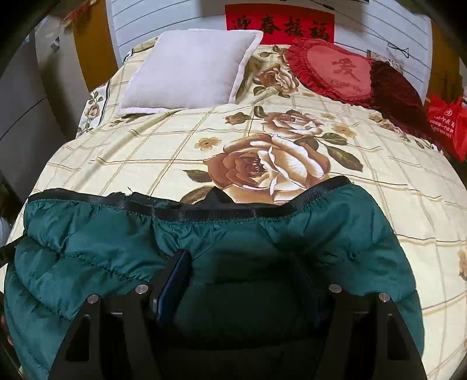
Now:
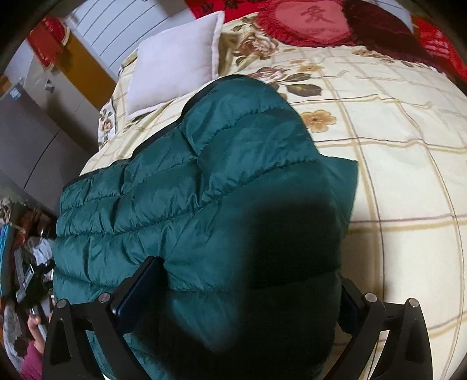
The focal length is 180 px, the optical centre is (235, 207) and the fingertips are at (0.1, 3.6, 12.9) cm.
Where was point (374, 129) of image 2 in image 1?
[406, 225]
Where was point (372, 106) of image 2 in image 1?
[403, 197]
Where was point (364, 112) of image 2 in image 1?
[398, 204]
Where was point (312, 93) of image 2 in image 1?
[354, 166]
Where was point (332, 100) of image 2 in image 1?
[372, 182]
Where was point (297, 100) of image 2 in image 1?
[340, 171]
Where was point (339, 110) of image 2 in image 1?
[379, 196]
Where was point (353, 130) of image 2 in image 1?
[392, 224]
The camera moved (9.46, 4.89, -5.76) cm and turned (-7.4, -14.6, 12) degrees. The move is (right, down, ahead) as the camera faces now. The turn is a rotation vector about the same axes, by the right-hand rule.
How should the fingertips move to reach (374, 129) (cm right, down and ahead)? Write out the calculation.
In image 1: (406, 225)
Lens distortion: too large to triangulate
Depth ≈ 15.3 cm
Right of the camera ≈ 16.7 cm
Down from the camera ≈ -9.3 cm
Offset = (right, down, depth) - fingertips = (16.7, -9.3, 15.3) - (0.1, 3.6, 12.9) = (16.6, -12.9, 2.4) cm
Between the fingers? no
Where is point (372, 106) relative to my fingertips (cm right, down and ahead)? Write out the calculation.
In image 1: (403, 197)
Lens distortion: too large to triangulate
Depth ≈ 16.7 cm
Right of the camera ≈ 19.3 cm
Down from the camera ≈ -14.2 cm
Offset = (right, down, depth) - fingertips = (19.3, -14.2, 16.7) - (0.1, 3.6, 12.9) = (19.2, -17.8, 3.8) cm
Between the fingers? no
